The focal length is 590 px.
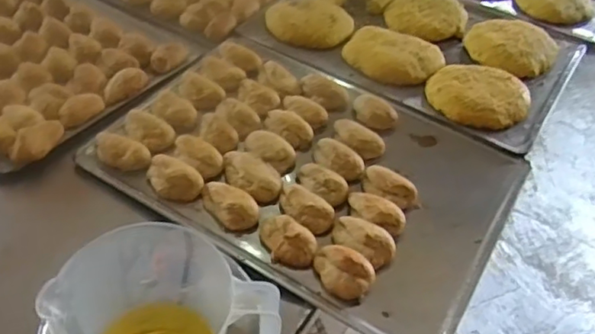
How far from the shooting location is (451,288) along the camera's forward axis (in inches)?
24.07

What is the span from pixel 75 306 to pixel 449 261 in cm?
37.7

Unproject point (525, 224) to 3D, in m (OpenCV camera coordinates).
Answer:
(0.713, 0.178, 1.922)

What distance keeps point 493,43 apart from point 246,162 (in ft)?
1.49

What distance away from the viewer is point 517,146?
76.5 cm

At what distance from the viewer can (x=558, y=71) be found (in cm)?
90.7

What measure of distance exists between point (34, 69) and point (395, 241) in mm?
518

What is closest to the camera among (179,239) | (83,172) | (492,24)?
(179,239)

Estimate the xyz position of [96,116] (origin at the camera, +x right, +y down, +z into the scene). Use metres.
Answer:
(-0.252, -0.063, 0.726)

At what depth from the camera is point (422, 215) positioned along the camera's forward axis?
684mm

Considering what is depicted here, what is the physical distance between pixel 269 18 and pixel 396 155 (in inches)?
12.43

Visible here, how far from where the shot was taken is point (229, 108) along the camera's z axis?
747 millimetres

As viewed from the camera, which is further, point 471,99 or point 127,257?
point 471,99

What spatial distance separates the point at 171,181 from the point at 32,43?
13.54 inches

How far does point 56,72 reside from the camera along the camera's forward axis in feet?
2.54

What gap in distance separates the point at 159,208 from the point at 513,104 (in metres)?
0.48

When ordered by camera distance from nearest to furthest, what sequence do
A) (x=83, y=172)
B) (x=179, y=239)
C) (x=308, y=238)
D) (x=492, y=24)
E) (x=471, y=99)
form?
(x=179, y=239) → (x=308, y=238) → (x=83, y=172) → (x=471, y=99) → (x=492, y=24)

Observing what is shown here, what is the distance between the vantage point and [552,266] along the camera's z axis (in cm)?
179.9

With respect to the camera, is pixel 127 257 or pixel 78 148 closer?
pixel 127 257

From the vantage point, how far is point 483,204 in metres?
0.69

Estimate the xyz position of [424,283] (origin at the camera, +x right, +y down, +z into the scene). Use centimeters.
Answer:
(12.7, 11.7, 61.6)

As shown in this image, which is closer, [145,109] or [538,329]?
[145,109]

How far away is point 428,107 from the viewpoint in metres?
0.81
